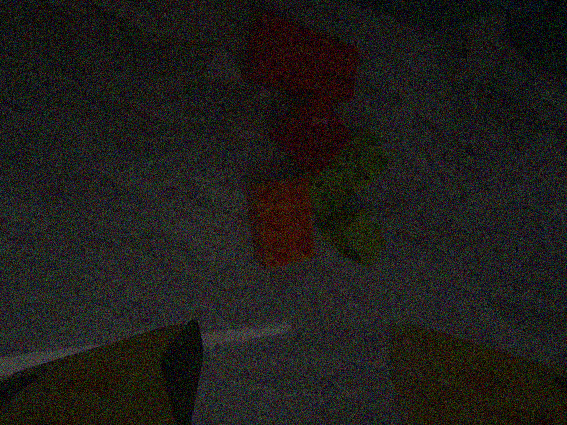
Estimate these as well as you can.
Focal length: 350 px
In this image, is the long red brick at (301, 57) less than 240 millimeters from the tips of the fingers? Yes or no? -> Yes.
